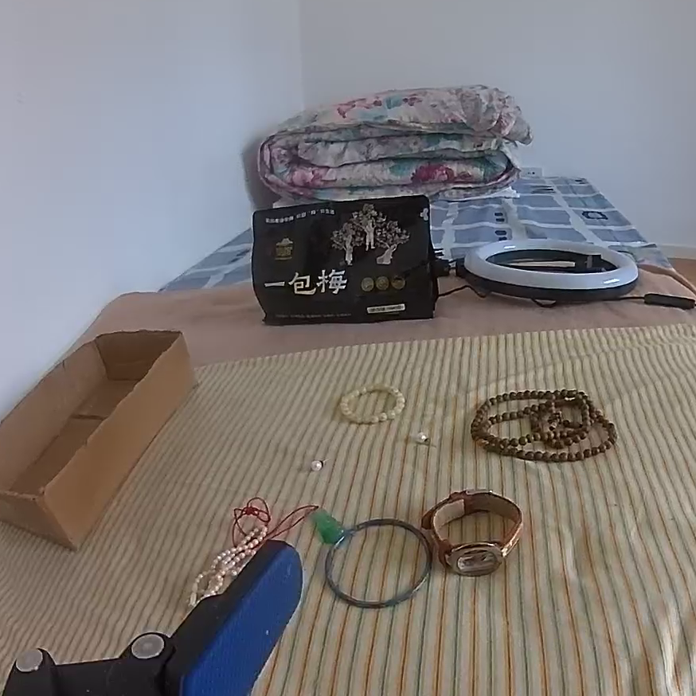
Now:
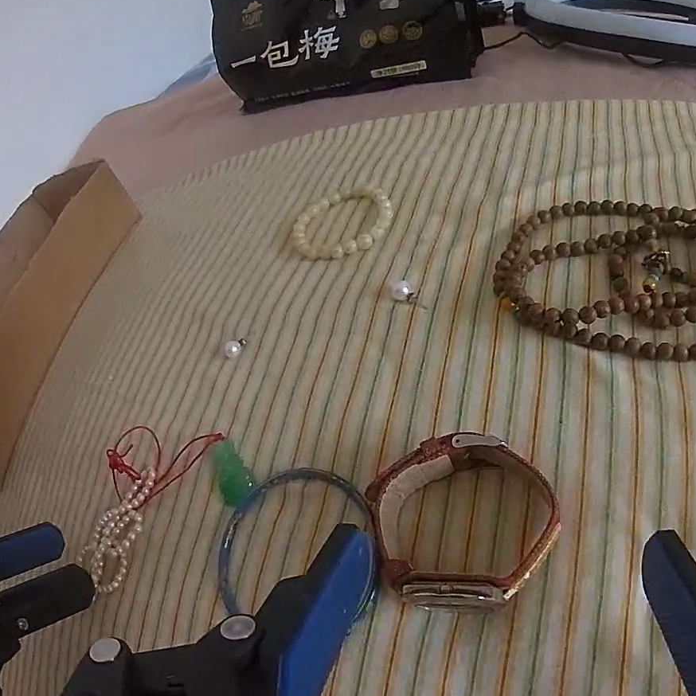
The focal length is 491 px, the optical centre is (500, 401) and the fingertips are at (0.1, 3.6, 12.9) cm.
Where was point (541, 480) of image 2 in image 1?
[511, 505]
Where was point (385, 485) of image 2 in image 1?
[432, 516]
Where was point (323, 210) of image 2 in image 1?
[357, 396]
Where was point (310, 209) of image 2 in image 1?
[348, 395]
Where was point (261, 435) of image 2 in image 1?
[345, 507]
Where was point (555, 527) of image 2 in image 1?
[519, 531]
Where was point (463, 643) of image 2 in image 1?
[481, 587]
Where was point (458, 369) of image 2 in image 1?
[458, 472]
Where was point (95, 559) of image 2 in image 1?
[215, 578]
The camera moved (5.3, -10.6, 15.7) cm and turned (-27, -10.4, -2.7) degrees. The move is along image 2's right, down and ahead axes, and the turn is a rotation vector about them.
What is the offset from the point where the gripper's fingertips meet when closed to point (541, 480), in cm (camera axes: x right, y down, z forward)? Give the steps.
Same point in image 1: (511, 505)
Lens distortion: small
Corrected for the turn = (511, 505) rotated by (27, 10.4, 2.7) degrees = (604, 271)
Disparity in y = 271 - 480 = -209 px
Pixels from centre = 271 - 401 = -130 px
Depth = (focal length * move down - pixels from centre * move ahead) / disparity = (491 * (-10.6) - (-130) * 15.7) / (-209) = (-5204.6 - (-2041)) / (-209) = -3163.6 / (-209) = 15.1 cm
Right of the camera = (x - centre x) * depth / focal length = (541 - 500) * 15.1 / 491 = 1.3 cm
Down from the camera = (y - centre y) * depth / focal length = (480 - 401) * 15.1 / 491 = 2.4 cm
Offset = (right, down, depth) - fingertips = (1.3, 2.4, 15.1) - (0.1, 3.6, 12.9) = (1.2, -1.2, 2.2) cm
Is that point where the fingertips would close? no
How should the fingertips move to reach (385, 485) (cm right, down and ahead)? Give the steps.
Same point in image 1: (432, 516)
Lens distortion: small
Corrected for the turn = (432, 516) rotated by (27, 10.4, 2.7) degrees = (523, 278)
Disparity in y = 278 - 485 = -207 px
Pixels from centre = 278 - 401 = -123 px
Depth = (focal length * move down - pixels from centre * move ahead) / disparity = (491 * (-10.6) - (-123) * 15.7) / (-207) = (-5204.6 - (-1931.1)) / (-207) = -3273.5 / (-207) = 15.8 cm
Right of the camera = (x - centre x) * depth / focal length = (385 - 500) * 15.8 / 491 = -3.7 cm
Down from the camera = (y - centre y) * depth / focal length = (485 - 401) * 15.8 / 491 = 2.7 cm
Offset = (right, down, depth) - fingertips = (-3.7, 2.7, 15.8) - (0.1, 3.6, 12.9) = (-3.8, -0.9, 2.9) cm
Is that point where the fingertips would close? no
